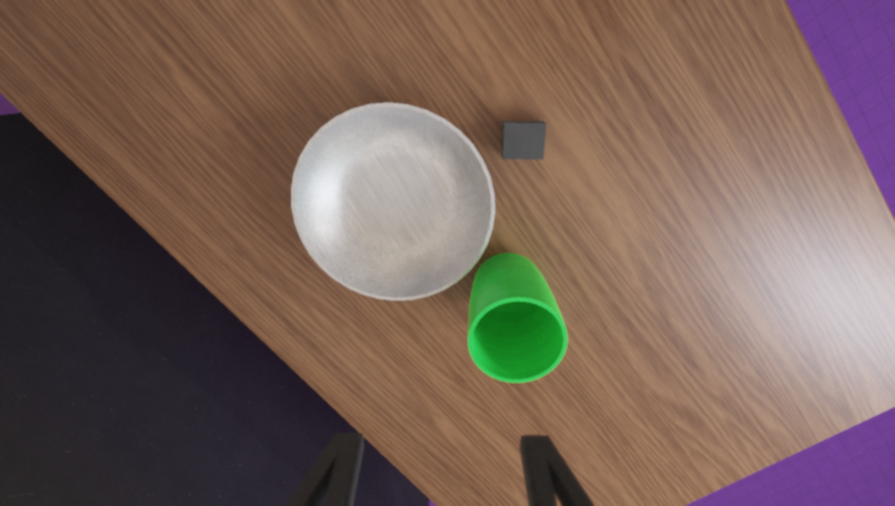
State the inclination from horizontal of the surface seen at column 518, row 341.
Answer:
Around 87 degrees.
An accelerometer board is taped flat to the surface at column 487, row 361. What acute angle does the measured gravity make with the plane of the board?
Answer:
Around 1 degree.
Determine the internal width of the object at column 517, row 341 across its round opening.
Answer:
Around 6.9cm.
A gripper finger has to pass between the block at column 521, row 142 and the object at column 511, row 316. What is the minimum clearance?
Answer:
Around 8.8cm.
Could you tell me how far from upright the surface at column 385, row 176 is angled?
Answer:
Around 90 degrees.
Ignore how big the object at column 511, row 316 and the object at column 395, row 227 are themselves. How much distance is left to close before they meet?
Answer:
Around 1.1cm.
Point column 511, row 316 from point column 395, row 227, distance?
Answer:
Around 14.0cm.
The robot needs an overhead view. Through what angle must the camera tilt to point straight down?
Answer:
Around 22 degrees.
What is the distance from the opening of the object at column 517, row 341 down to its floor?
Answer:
Around 10.0cm.
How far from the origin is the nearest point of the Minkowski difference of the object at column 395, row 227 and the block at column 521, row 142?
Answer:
Around 2.1cm.
